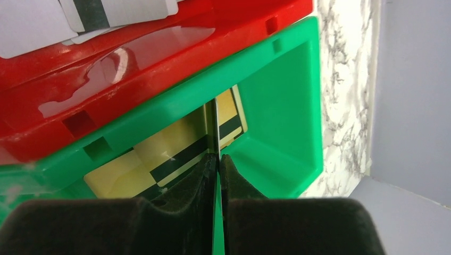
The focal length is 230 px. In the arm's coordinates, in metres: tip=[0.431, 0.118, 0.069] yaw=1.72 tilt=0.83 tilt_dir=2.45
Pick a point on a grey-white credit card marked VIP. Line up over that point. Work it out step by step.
Grey-white credit card marked VIP: at (93, 15)
Going straight down, the gripper lands at: (186, 139)
Gap right in the image ~ -0.050 m
Gap up in the image ~ 0.084 m
Image right, in the arm's axes = (cos(yaw), sin(yaw)) = (cos(1.72), sin(1.72)) = (-0.149, 0.989)
Image up, in the arm's axes = (-sin(yaw), cos(yaw)) = (-0.989, -0.149)
Move = gap right * image right + gap up * image up = -0.050 * (-0.149, 0.989) + 0.084 * (-0.989, -0.149) = (-0.076, -0.062) m
Target = tip + move = (0.431, 0.118) + (-0.076, -0.062) = (0.355, 0.056) m
Distance to move = sqrt((-0.076)**2 + (-0.062)**2) = 0.098 m
Lined up before the move (within 0.02 m)? 0.098 >= 0.02, so no
